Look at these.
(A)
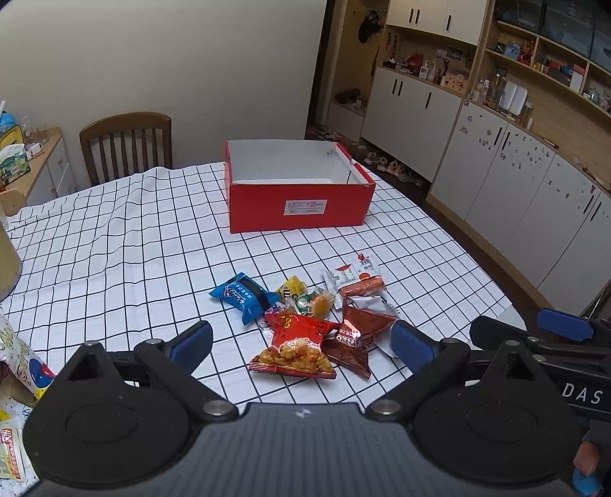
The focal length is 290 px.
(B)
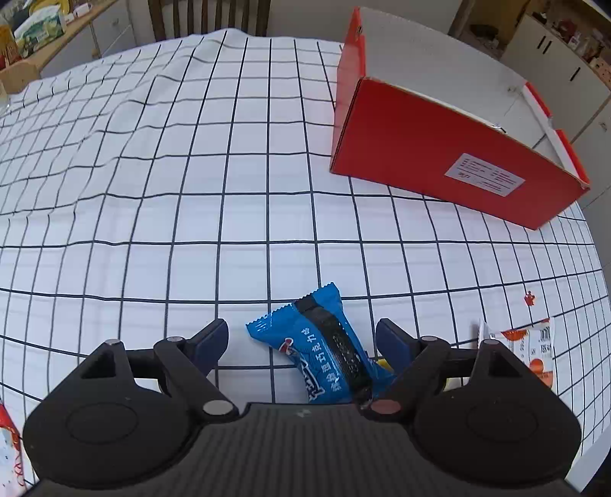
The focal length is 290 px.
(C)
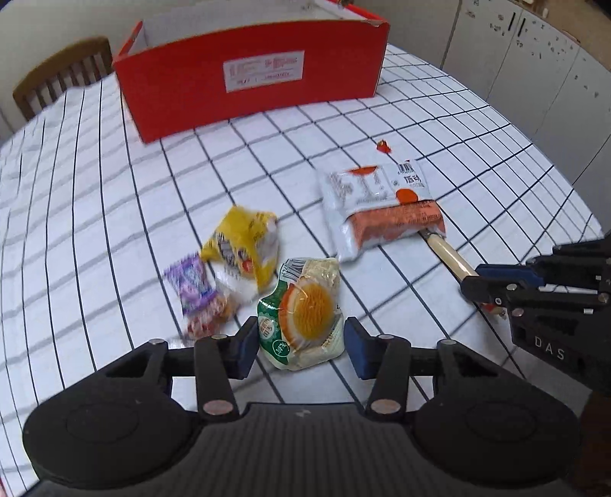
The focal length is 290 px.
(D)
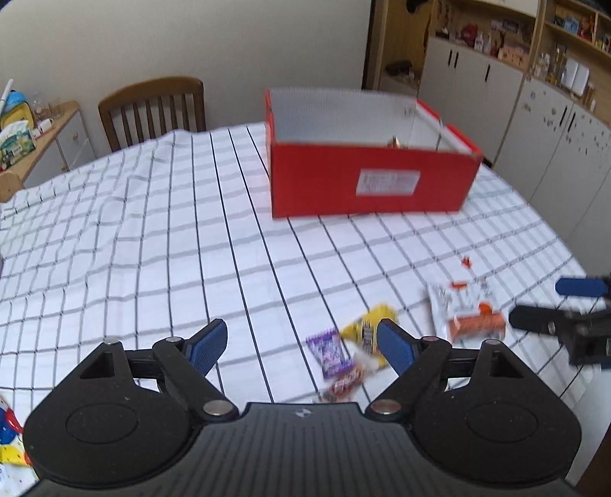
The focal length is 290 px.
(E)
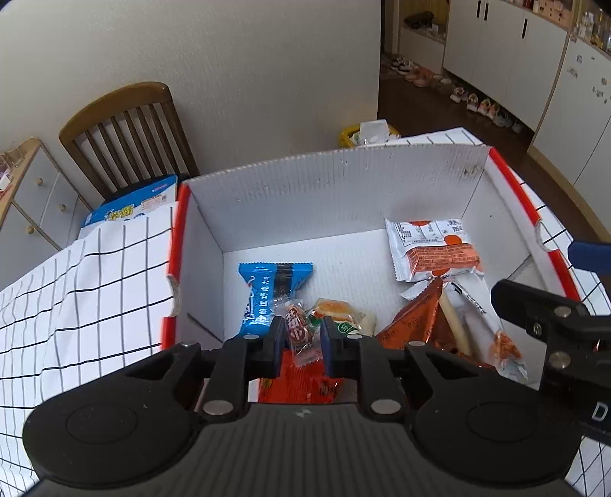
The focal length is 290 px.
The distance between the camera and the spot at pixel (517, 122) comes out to 1.445 m.
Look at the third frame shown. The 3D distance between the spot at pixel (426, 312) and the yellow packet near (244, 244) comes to 0.127 m.
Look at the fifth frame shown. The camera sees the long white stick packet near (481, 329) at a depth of 0.177 m.
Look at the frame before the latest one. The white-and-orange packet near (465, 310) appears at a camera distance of 0.236 m.
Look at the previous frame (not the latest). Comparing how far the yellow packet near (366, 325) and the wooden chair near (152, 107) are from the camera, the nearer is the yellow packet.
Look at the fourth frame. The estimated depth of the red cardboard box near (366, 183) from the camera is 0.319 m.
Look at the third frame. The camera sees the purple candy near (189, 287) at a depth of 0.173 m.
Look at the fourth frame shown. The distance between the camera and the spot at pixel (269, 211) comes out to 0.359 m.
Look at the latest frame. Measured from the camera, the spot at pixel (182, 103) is 0.780 m away.
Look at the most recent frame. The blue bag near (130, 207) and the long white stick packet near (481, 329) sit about 0.934 m from each other.
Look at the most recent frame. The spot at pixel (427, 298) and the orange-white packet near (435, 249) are 0.063 m apart.
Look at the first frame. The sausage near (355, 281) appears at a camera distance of 0.435 m.
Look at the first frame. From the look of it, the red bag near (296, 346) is 0.312 m from the camera.
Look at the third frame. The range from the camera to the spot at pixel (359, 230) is 0.182 m.
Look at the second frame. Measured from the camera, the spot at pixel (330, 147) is 0.267 m away.
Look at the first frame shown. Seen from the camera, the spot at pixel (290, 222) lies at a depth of 0.540 m.
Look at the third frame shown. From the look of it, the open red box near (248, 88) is 0.246 m from the camera.
